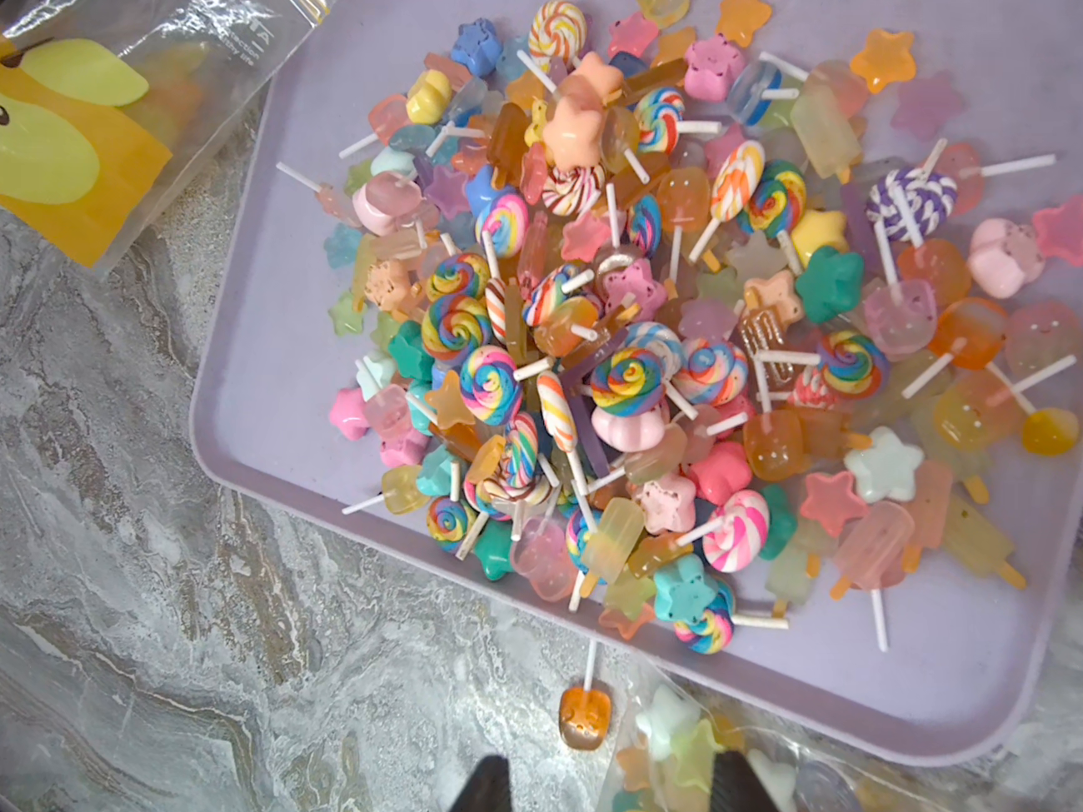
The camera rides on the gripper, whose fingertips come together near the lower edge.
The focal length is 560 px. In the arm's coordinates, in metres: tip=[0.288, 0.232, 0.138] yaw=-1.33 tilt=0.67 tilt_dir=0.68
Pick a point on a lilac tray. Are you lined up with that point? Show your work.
Lilac tray: pixel (1066, 54)
Where the gripper would land if it went straight down: (708, 660)
Error right in the image: about 0.123 m
Error up in the image: about 0.191 m
Image right, in the arm's axes = (cos(yaw), sin(yaw)) = (cos(-1.33), sin(-1.33)) = (0.238, -0.971)
Image up, in the arm's axes = (-sin(yaw), cos(yaw)) = (0.971, 0.238)
Move = error right * image right + error up * image up = 0.123 * (0.238, -0.971) + 0.191 * (0.971, 0.238) = (0.215, -0.074) m
New position = tip + move = (0.288, 0.232) + (0.215, -0.074) = (0.503, 0.158) m
Length of the move = sqrt(0.215^2 + (-0.074)^2) = 0.227 m
Lined up (within 0.02 m)? 0.227 >= 0.02, so no
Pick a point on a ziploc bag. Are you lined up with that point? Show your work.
Ziploc bag: pixel (78, 107)
Where the gripper would land if it went straight down: (708, 660)
Error right in the image: about -0.288 m
Error up in the image: about 0.231 m
Image right, in the arm's axes = (cos(yaw), sin(yaw)) = (cos(-1.33), sin(-1.33)) = (0.238, -0.971)
Image up, in the arm's axes = (-sin(yaw), cos(yaw)) = (0.971, 0.238)
Move = error right * image right + error up * image up = -0.288 * (0.238, -0.971) + 0.231 * (0.971, 0.238) = (0.156, 0.335) m
New position = tip + move = (0.288, 0.232) + (0.156, 0.335) = (0.444, 0.567) m
Length of the move = sqrt(0.156^2 + 0.335^2) = 0.370 m
Lined up (within 0.02 m)? 0.370 >= 0.02, so no
